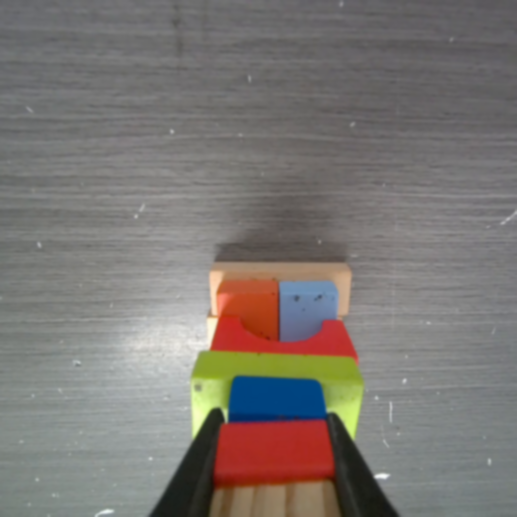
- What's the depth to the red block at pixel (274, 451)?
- The red block at pixel (274, 451) lies at roughly 72 mm from the camera.
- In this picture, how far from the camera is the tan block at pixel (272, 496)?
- The estimated depth of the tan block at pixel (272, 496) from the camera is 66 mm.
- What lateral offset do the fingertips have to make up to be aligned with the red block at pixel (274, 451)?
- The left-right offset of the red block at pixel (274, 451) with respect to the end effector is 2 mm left.
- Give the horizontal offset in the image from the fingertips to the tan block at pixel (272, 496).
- With respect to the gripper tips, the lateral displacement of the tan block at pixel (272, 496) is 2 mm left.
